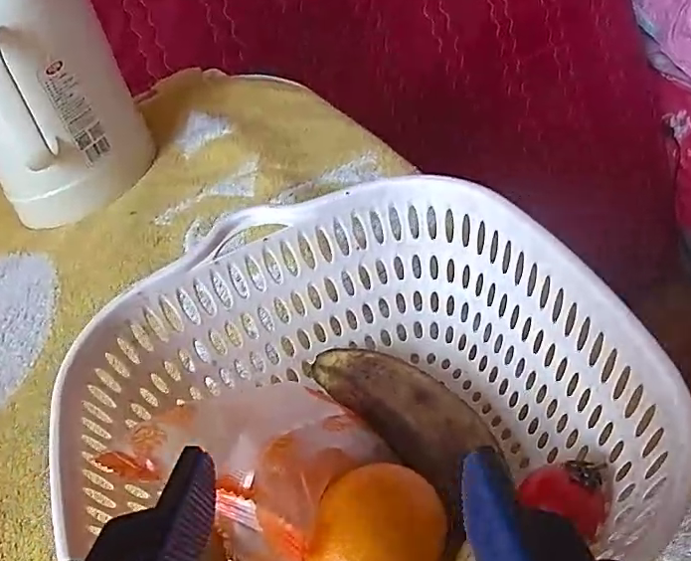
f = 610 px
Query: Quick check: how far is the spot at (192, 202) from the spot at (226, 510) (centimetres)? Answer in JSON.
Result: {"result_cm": 26.5}
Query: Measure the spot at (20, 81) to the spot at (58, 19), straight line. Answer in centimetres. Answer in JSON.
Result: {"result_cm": 4.9}
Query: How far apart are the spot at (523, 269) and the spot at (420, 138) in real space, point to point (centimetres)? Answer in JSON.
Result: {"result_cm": 73.9}
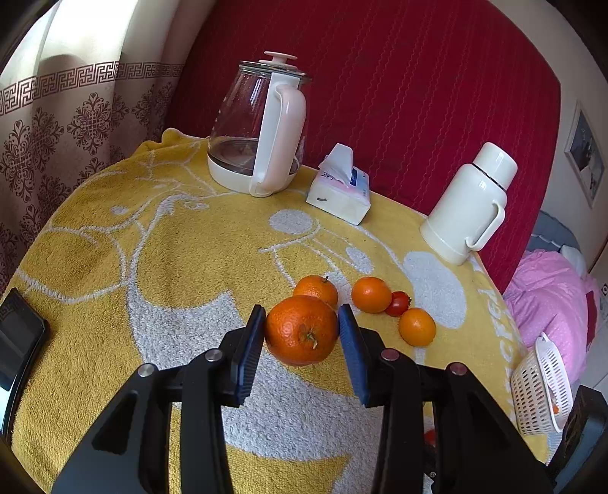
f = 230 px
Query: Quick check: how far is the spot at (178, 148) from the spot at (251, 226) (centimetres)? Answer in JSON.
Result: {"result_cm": 19.7}
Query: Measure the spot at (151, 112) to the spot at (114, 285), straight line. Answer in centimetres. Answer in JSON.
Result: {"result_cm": 67.8}
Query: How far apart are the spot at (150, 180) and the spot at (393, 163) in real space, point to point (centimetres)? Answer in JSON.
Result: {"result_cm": 72.2}
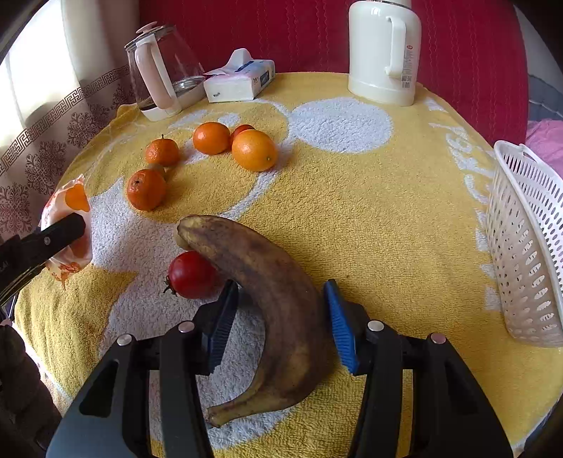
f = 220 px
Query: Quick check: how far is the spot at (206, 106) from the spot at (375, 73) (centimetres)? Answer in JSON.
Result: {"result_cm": 29.0}
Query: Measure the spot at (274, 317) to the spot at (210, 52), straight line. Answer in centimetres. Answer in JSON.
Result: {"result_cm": 89.7}
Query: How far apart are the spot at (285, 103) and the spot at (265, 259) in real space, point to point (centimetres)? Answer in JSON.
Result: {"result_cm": 26.9}
